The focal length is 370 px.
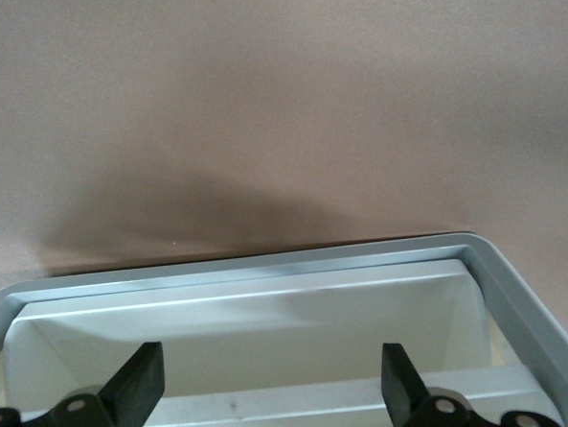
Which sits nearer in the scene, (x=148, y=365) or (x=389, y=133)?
(x=148, y=365)

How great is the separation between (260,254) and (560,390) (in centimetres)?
15.3

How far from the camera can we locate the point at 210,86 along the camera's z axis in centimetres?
16.8

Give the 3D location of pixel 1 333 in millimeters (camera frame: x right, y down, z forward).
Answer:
(-151, 64, 200)

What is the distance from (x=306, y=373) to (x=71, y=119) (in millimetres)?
191

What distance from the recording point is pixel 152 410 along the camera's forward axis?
142mm

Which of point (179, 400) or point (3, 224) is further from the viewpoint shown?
point (3, 224)

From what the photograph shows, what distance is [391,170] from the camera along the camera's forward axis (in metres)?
0.187

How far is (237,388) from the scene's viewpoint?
239 mm

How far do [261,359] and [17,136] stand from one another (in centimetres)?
17.5

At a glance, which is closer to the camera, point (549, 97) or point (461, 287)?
point (549, 97)

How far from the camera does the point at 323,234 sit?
21.0cm

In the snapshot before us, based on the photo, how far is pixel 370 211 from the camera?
0.660 ft

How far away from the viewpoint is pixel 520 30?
5.94 inches

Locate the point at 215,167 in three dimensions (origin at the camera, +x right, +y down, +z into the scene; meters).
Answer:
(-0.034, -0.023, 0.189)

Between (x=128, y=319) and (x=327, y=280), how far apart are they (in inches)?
4.43

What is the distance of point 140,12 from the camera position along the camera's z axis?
15.3 cm

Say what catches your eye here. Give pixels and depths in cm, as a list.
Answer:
- white drawer [256, 325]: 21.0 cm
